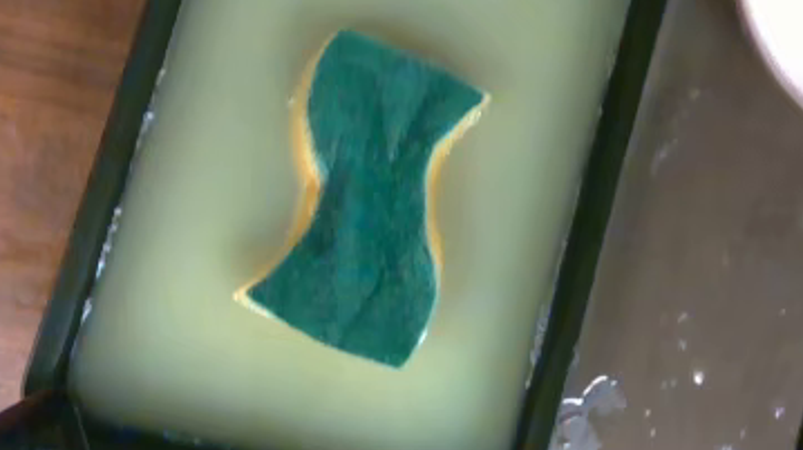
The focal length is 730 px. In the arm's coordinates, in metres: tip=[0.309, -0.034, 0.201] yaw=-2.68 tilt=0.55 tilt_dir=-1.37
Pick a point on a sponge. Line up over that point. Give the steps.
Sponge: at (347, 289)
Spot straight below the gripper: (366, 284)
Error right in the picture ≈ -0.008 m
Error up in the picture ≈ -0.002 m
Picture right, in the arm's axes = (cos(yaw), sin(yaw)) = (cos(-2.68), sin(-2.68)) = (-0.895, -0.445)
Picture up, in the arm's axes = (-sin(yaw), cos(yaw)) = (0.445, -0.895)
Move = error right * picture right + error up * picture up = -0.008 * (-0.895, -0.445) + (-0.002) * (0.445, -0.895) = (0.006, 0.005) m
New position = tip + move = (0.309, -0.034) + (0.006, 0.005) = (0.315, -0.029) m
Length of the move = sqrt(0.006^2 + 0.005^2) = 0.008 m
Lined up already (within 0.02 m)? 0.008 < 0.02, so yes
